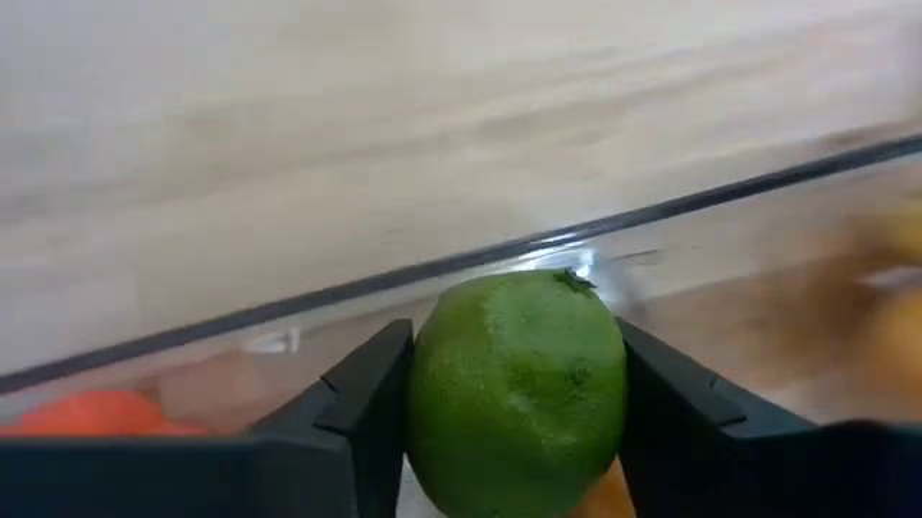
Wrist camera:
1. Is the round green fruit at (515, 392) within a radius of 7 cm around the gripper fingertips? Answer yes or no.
Yes.
